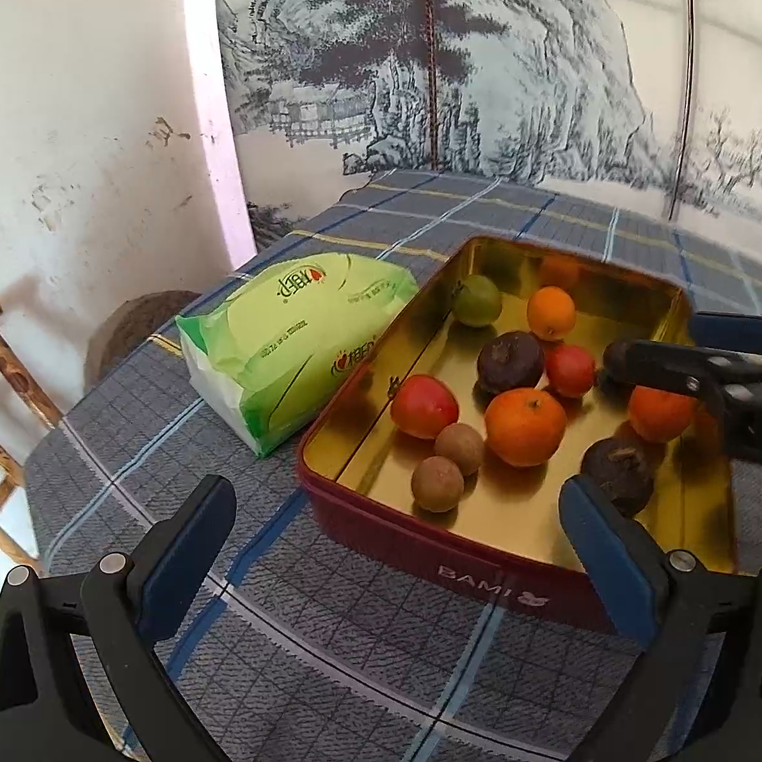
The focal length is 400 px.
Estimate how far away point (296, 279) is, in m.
0.21
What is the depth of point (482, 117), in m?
0.62
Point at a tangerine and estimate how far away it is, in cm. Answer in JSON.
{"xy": [526, 422], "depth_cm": 17.2}
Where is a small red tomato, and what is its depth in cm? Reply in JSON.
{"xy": [423, 408], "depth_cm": 18.9}
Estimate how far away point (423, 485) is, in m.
0.16
